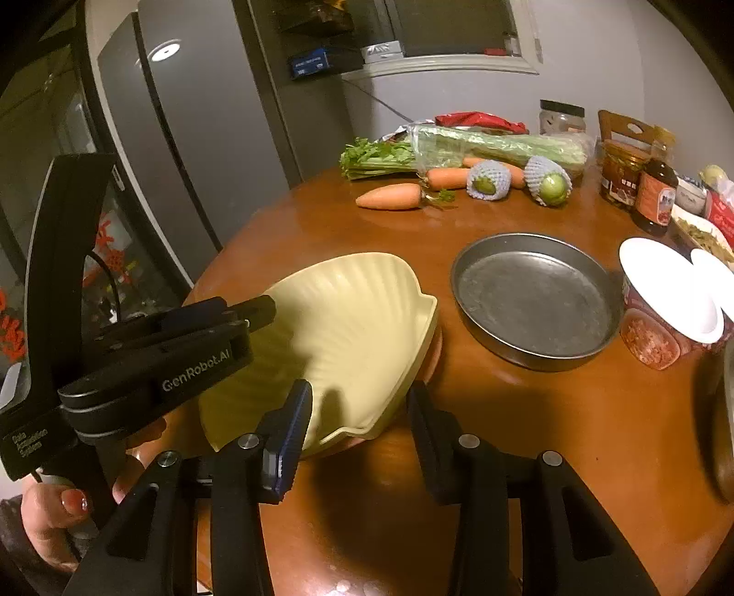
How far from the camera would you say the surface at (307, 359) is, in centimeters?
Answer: 18.0cm
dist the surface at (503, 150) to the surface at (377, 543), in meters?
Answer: 0.434m
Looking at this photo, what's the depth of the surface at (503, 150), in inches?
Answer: 12.0in
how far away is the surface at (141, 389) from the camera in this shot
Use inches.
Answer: 2.7in
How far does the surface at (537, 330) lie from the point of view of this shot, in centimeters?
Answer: 16.8cm
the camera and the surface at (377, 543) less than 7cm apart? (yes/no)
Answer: no
